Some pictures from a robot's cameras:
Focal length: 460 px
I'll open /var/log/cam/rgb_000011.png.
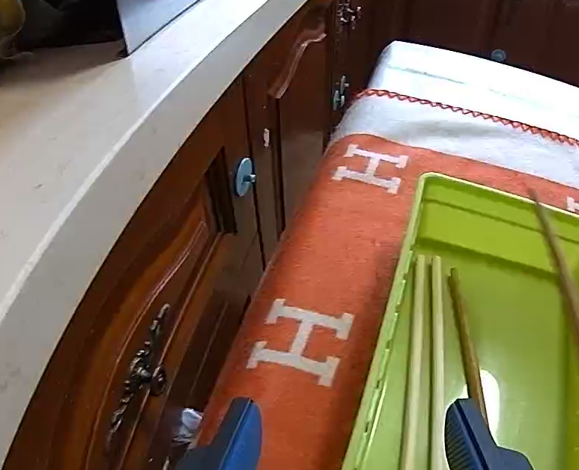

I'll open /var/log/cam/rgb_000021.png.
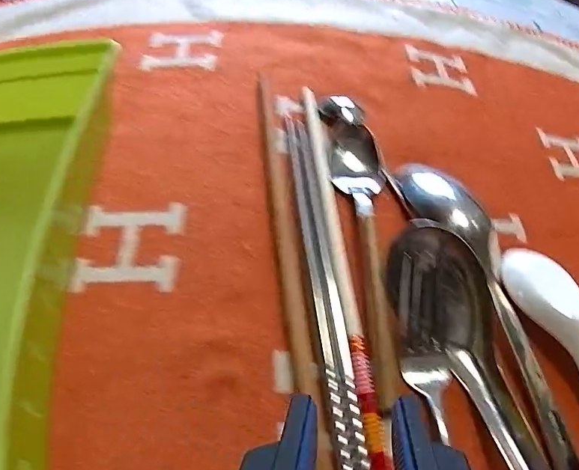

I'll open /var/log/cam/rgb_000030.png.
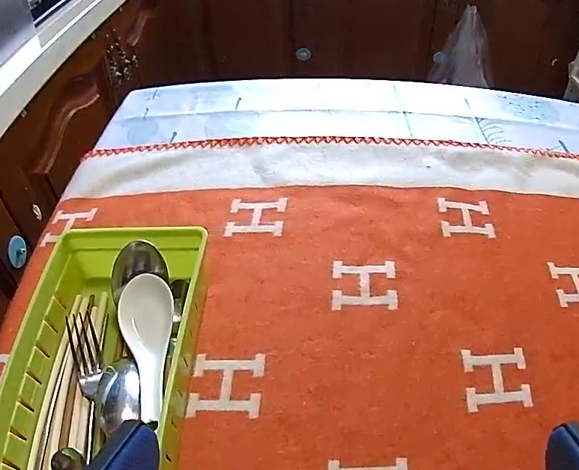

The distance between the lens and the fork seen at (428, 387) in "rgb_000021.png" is 0.171 m.
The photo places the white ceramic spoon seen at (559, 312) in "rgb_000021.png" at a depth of 0.179 m.
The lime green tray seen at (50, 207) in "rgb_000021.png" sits 0.147 m from the camera.
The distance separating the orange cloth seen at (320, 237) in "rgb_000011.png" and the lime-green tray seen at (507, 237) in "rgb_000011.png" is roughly 0.115 m.
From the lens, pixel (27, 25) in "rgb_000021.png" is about 0.293 m away.
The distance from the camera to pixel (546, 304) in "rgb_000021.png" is 0.183 m.
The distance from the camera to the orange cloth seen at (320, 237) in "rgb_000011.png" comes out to 0.285 m.
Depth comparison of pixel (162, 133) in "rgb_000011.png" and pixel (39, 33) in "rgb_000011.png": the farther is pixel (39, 33) in "rgb_000011.png".
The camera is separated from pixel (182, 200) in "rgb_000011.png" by 0.322 m.
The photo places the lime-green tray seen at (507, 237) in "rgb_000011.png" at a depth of 0.256 m.
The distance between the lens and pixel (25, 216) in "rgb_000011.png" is 0.173 m.
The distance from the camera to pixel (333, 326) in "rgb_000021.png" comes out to 0.180 m.
